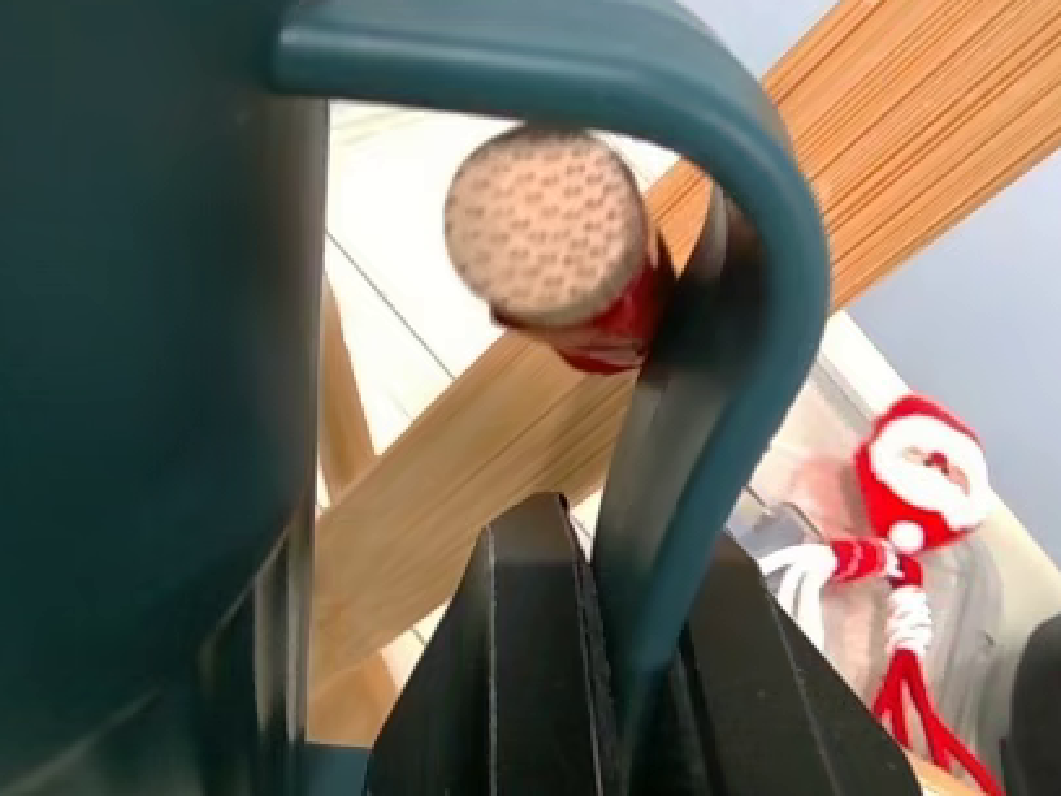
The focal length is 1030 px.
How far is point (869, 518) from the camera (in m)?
0.385
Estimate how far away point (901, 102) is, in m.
0.098
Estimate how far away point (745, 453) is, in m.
0.062
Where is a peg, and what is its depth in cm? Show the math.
Position in the image: (547, 230)
Endpoints: (514, 328), (616, 152)
Size in the image = sqrt((616 - 514)^2 + (328 - 152)^2) = 203 px
Real size ≈ 1.2 cm
Depth = focal length * real size / size in the image = 1030 * 1.2 / 203 = 6.1 cm
